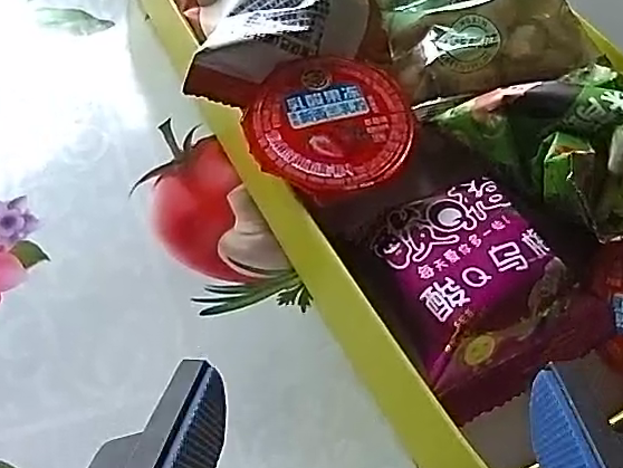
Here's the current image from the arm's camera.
When passing the purple packet near (490, 302) over to the red cup lid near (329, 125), does the object travel leftward in the photo?
[1] no [2] yes
Answer: [2]
With the photo rotated by one half turn, is the red cup lid to the right or left of the purple packet near (490, 302)?
[1] left [2] right
Answer: [2]
Scrolling through this picture from its upper end, which of the red cup lid or the purple packet near (490, 302) do you come across first?
[1] the red cup lid [2] the purple packet
Answer: [1]
